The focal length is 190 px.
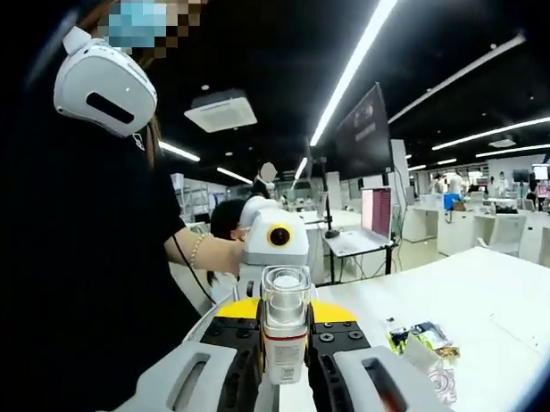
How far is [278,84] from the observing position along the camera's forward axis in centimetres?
218.4

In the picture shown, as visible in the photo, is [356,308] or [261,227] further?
[356,308]

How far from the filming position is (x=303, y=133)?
3.763 m

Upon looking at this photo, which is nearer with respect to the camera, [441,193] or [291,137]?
[441,193]

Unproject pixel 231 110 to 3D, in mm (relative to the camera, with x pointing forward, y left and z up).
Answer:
(2287, 606, 1311)

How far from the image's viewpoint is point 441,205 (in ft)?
7.568

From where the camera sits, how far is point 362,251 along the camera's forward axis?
29.69 inches

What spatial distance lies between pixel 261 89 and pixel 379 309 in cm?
271.1

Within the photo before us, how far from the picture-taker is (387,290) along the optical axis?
570 millimetres

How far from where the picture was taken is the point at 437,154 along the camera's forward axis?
12.739 feet

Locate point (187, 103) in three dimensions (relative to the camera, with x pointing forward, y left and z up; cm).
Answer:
(217.4, 125.1, 145.0)

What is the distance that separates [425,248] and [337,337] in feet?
11.571

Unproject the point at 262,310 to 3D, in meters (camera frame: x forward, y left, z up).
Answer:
(0.095, 0.008, -0.059)

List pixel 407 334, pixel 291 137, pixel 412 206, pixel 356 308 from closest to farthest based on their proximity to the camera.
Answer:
1. pixel 407 334
2. pixel 356 308
3. pixel 412 206
4. pixel 291 137

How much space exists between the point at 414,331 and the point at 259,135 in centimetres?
387.2

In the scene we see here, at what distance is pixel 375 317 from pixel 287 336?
530 millimetres

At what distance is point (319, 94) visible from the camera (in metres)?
2.474

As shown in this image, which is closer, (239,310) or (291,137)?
(239,310)

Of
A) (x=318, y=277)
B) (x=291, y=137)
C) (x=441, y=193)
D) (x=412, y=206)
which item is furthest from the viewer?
(x=291, y=137)

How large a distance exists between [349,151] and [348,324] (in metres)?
1.056

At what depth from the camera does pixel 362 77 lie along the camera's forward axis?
6.876 ft

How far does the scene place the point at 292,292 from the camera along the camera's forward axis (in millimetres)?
92

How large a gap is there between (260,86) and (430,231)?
4.169 metres
